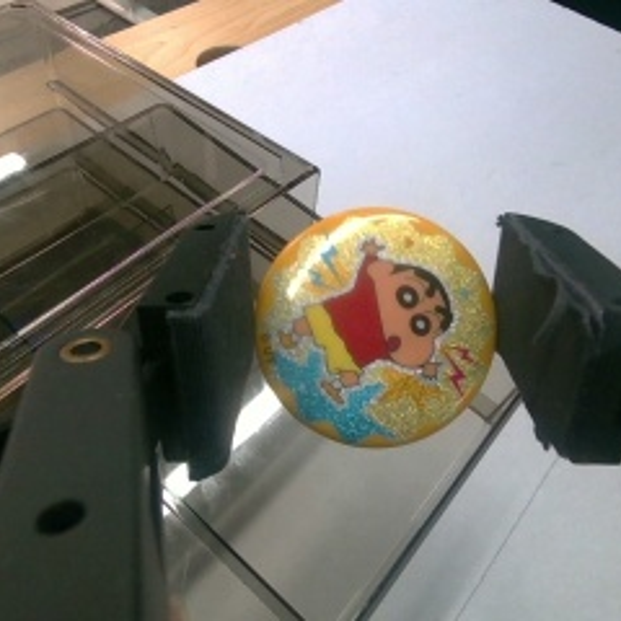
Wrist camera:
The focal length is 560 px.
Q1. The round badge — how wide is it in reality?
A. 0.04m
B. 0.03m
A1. A.

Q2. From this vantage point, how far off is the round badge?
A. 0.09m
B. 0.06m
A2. A.

